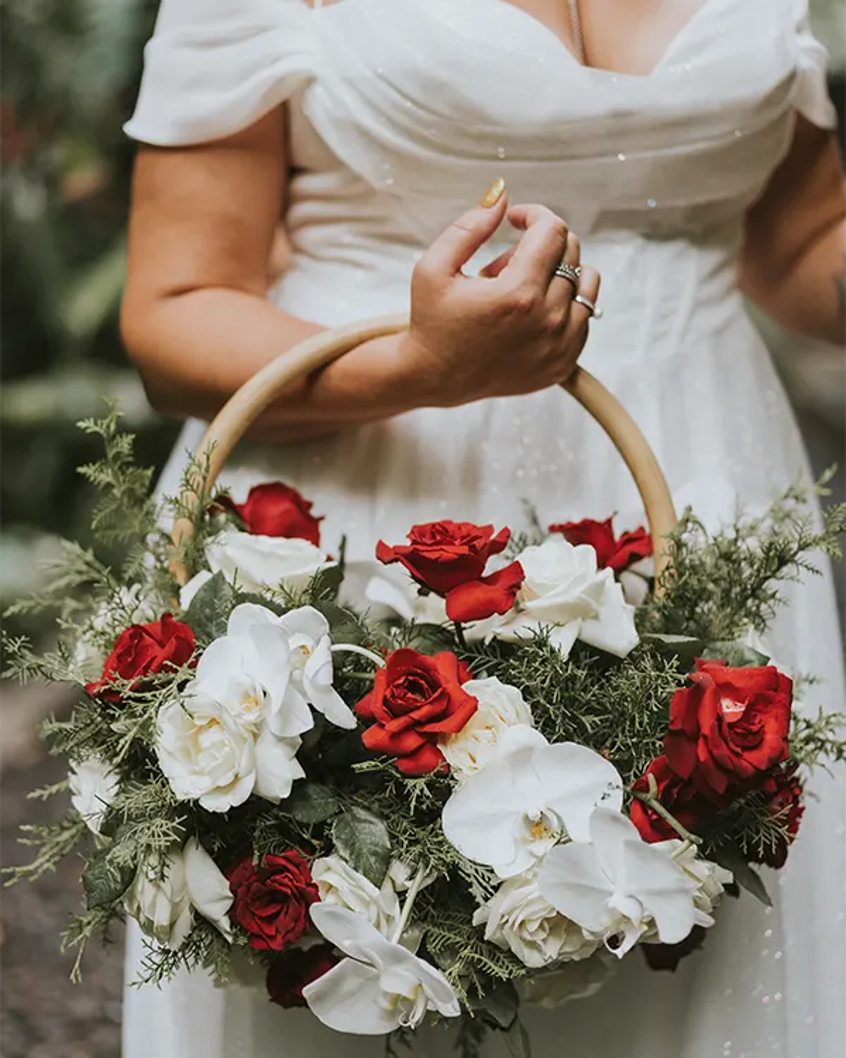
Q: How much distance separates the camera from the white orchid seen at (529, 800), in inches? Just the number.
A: 42.3
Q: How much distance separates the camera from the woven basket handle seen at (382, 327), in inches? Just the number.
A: 49.0
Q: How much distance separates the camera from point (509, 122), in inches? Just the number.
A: 50.3
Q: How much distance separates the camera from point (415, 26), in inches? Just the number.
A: 50.1
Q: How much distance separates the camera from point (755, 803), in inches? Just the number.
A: 43.9
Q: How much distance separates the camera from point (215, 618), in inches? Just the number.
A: 45.0
